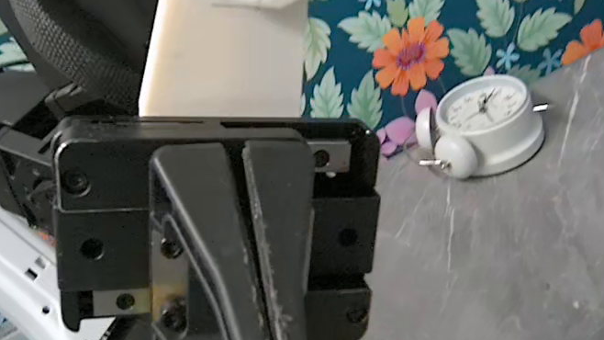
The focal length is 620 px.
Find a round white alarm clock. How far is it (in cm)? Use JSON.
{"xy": [488, 125], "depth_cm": 66.2}
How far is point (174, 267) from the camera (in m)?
0.17
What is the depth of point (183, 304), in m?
0.18
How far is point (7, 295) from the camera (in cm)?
44.0
